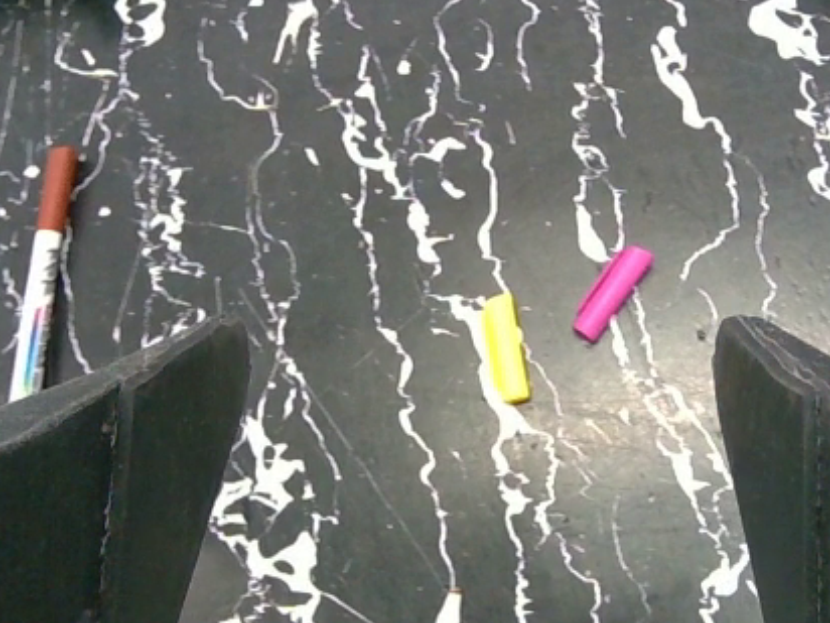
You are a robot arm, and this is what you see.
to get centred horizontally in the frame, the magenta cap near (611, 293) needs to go left.
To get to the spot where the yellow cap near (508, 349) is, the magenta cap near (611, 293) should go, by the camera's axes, 40 millimeters left, 22 millimeters down and 0 millimeters back.
